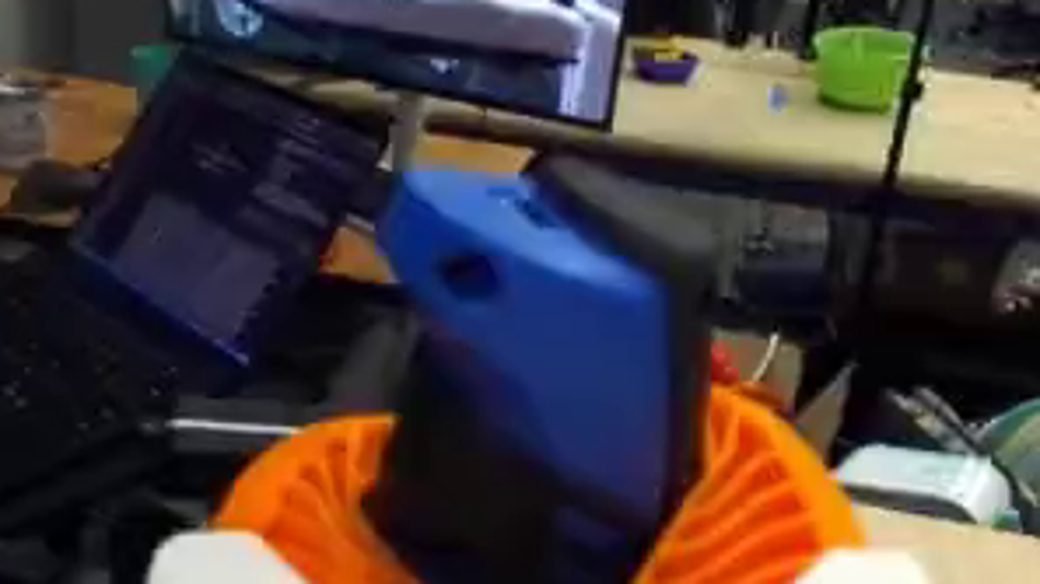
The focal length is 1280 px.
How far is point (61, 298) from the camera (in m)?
1.043
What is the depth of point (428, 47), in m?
1.613
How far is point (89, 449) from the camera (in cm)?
84.3
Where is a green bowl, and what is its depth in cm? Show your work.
Pixel: (863, 54)
Opposite edges: (817, 69), (908, 69)
Size in pixels = 908 − 817 = 91 px
Actual size ≈ 17.6 cm
Distance from the camera = focal length × actual size ÷ size in pixels = 1280 × 17.6 ÷ 91 = 247.6 cm
